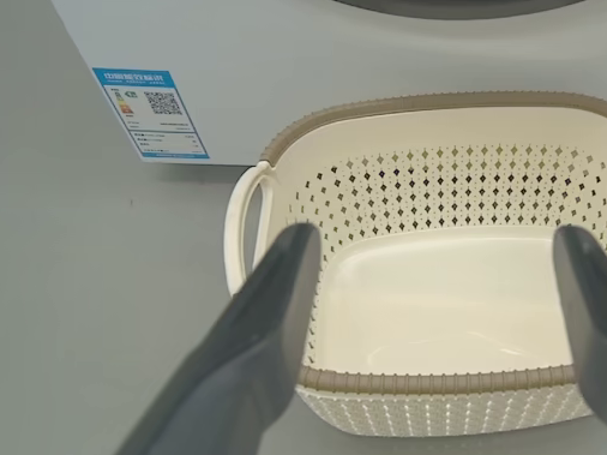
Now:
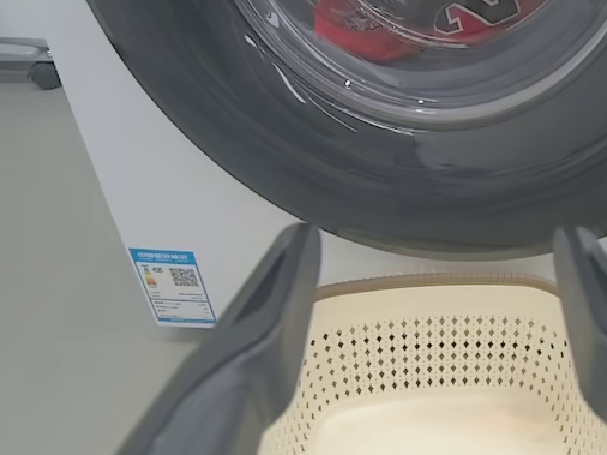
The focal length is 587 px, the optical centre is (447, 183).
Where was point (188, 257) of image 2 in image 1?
[165, 78]
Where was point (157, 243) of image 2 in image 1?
[127, 62]
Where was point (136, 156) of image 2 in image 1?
out of view
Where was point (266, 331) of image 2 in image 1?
on the gripper
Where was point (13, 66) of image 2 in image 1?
out of view
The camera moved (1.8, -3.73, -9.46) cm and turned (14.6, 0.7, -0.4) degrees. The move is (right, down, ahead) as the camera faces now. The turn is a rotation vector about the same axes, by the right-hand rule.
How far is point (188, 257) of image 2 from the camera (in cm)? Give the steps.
Match in image 1: (165, 78)
Lens distortion: small
With the camera's turn undone = (165, 78) rotated by (-14.6, -0.7, 0.4) degrees = (160, 227)
Parallax in y = 227 - 257 = -30 px
Pixels from centre = 227 - 183 = 44 px
Depth = (focal length * move down - pixels from centre * move ahead) / parallax = (587 * (-3.73) - 44 * (-9.46)) / (-30) = (-2189.51 - (-416.24)) / (-30) = -1773.27 / (-30) = 59.1 cm
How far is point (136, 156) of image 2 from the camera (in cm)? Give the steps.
Match in image 1: out of view, so can't triangulate
Depth by eye ~ 51.9 cm
